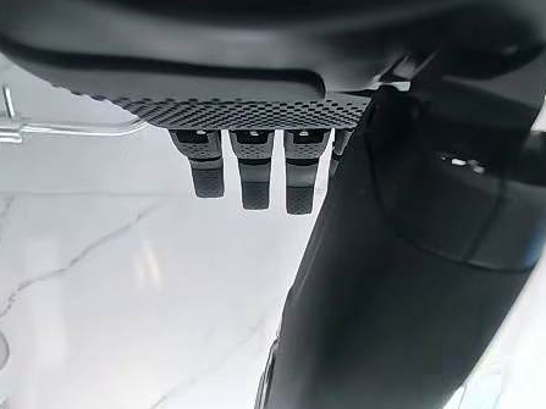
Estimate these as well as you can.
* **depth at pixel (364, 286):** 2.5 in
* **depth at pixel (264, 329):** 40.6 in
* **depth at pixel (177, 100):** 3.1 in
* **depth at pixel (258, 170):** 7.1 in
* **depth at pixel (424, 321):** 2.5 in
* **depth at pixel (152, 78):** 2.5 in
* **pixel (418, 321) camera distance:** 2.5 in
* **point-to-point distance pixel (177, 100)–pixel (152, 78):** 0.6 in
